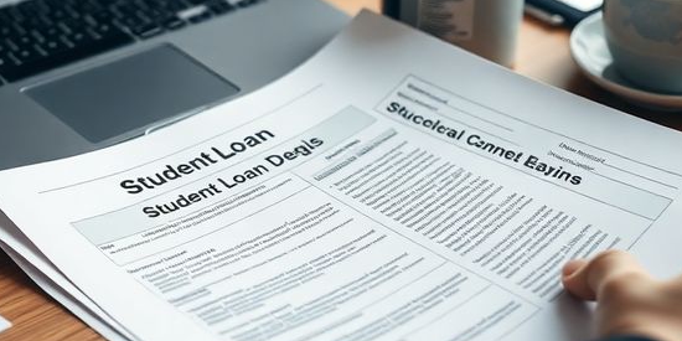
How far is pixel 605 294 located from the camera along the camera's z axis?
648 millimetres

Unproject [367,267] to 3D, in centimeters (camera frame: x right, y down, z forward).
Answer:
(2, 6, 70)

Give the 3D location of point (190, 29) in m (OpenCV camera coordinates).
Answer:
(-0.12, -0.11, 0.96)

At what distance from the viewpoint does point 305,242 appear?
2.37ft

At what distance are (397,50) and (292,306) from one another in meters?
0.29

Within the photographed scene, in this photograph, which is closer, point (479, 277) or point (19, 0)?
point (479, 277)

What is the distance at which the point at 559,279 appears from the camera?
0.69 m

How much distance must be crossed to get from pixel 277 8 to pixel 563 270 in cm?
40

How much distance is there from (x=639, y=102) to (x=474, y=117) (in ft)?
0.43

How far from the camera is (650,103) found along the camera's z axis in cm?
87

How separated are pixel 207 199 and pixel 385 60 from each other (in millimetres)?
202

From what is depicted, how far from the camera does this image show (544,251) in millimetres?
716

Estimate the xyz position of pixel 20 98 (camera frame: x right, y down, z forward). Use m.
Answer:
(-0.23, -0.05, 0.86)

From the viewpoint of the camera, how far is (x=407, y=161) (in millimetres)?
799

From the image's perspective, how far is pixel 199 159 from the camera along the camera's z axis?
2.60ft

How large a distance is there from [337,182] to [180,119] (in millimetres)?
140

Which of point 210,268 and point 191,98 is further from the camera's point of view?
point 191,98

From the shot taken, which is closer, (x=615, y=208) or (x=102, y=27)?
(x=615, y=208)

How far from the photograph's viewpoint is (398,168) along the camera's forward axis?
0.79 m

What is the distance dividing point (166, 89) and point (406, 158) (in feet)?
0.65

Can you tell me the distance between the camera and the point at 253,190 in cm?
77
